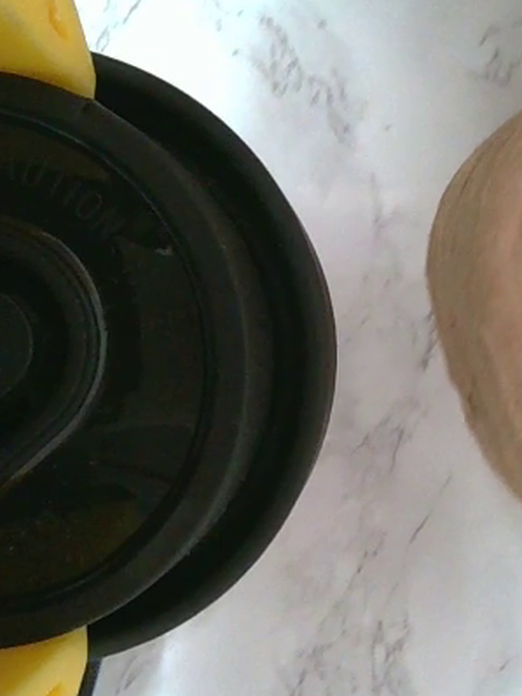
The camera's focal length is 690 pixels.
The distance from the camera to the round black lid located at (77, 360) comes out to 8.2 cm.
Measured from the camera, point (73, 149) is 8.5 cm away.
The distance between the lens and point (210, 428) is 8.3 cm.
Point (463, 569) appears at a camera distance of 21.2 cm.
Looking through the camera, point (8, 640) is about 8.5 cm away.
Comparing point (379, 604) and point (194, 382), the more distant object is point (379, 604).
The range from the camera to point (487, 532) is 21.1 cm.
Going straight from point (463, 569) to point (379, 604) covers 2.9 cm.
